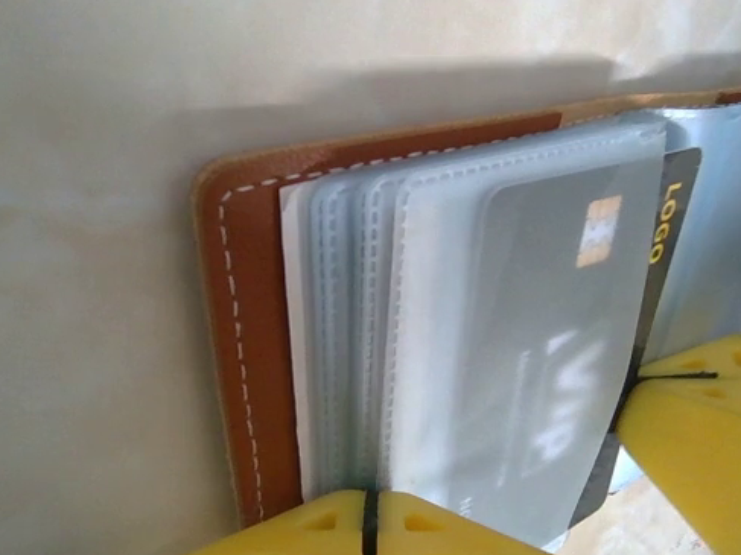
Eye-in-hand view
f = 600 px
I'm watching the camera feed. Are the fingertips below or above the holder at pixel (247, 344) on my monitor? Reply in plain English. The fingertips appear below the holder at pixel (247, 344) in the image.
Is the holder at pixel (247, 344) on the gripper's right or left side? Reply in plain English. Horizontally, the holder at pixel (247, 344) is offset from the gripper to the left.
